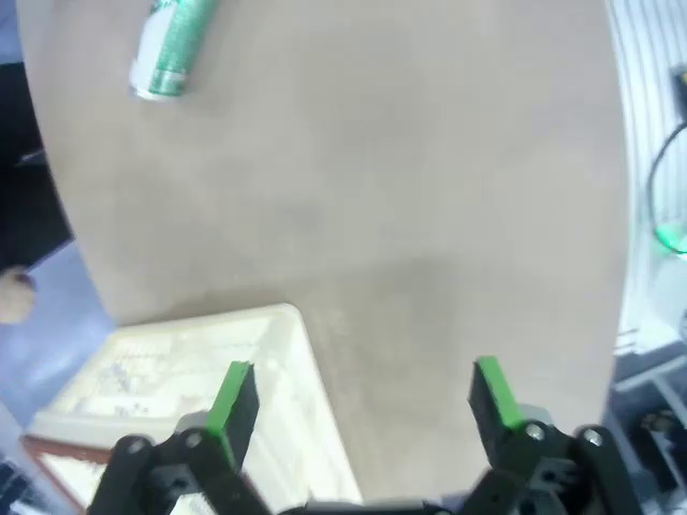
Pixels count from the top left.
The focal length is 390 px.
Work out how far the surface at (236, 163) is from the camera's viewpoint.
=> ~331 millimetres
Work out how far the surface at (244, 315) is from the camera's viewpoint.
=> ~384 millimetres
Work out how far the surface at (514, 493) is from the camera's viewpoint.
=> ~68 millimetres
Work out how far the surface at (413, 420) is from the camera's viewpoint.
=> ~443 millimetres
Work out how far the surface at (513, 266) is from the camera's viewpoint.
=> ~353 millimetres
